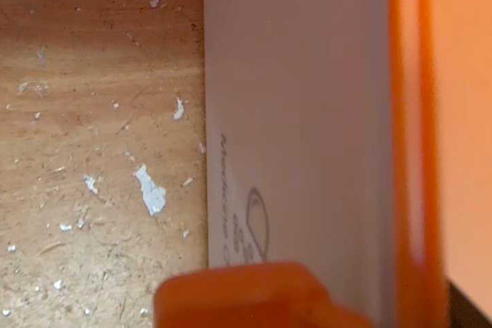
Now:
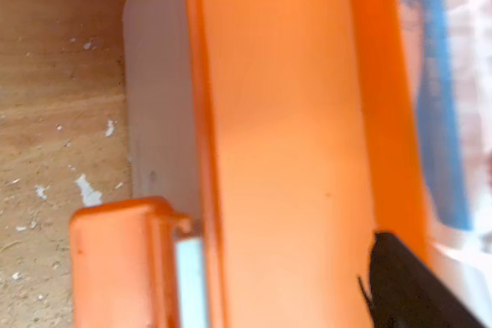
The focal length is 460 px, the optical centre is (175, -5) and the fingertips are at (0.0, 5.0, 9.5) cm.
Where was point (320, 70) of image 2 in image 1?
out of view
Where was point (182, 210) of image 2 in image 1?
[347, 304]
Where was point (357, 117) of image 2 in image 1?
out of view
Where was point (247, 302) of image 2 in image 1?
out of view
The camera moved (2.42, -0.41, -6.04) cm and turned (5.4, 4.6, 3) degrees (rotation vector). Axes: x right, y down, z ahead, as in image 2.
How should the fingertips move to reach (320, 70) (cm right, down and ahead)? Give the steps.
Match in image 1: out of view, so can't triangulate
Estimated depth ≈ 17.3 cm
Right of the camera ≈ 5.4 cm
Down from the camera ≈ 2.6 cm
From the fingertips = (right, down, depth) − fingertips = (5.4, 2.6, 17.3) − (0.0, 5.0, 9.5) = (5.4, -2.4, 7.8) cm
If I closed now, would that point be between the fingertips? no
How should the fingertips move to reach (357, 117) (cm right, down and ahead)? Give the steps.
Match in image 1: out of view, so can't triangulate
Estimated depth ≈ 17.6 cm
Right of the camera ≈ 7.0 cm
Down from the camera ≈ 4.3 cm
From the fingertips = (right, down, depth) − fingertips = (7.0, 4.3, 17.6) − (0.0, 5.0, 9.5) = (7.0, -0.7, 8.1) cm
If I closed now, would that point be between the fingertips? no
